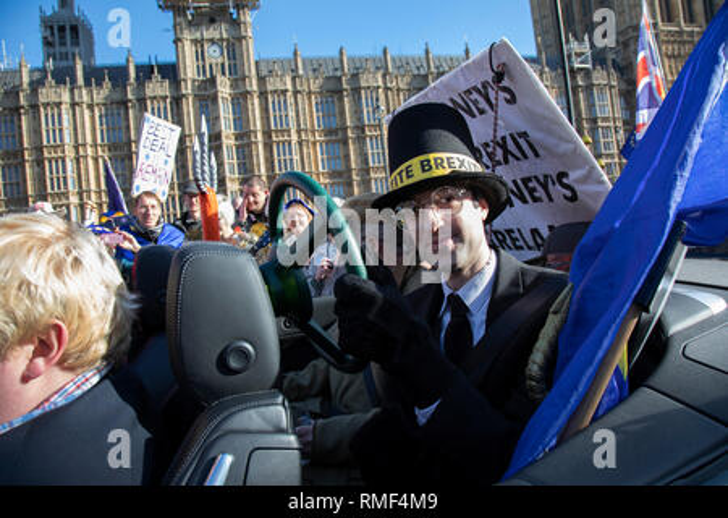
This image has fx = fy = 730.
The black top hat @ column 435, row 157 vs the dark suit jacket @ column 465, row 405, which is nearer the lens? The dark suit jacket
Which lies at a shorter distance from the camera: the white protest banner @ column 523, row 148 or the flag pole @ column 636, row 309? The flag pole
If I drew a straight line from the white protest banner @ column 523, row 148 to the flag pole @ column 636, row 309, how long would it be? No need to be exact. 1.7 m
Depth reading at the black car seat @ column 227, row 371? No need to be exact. 1.3 m
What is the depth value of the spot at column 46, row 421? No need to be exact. 1.3 m
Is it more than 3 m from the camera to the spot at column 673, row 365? Nope
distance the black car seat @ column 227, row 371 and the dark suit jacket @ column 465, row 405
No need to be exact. 0.5 m
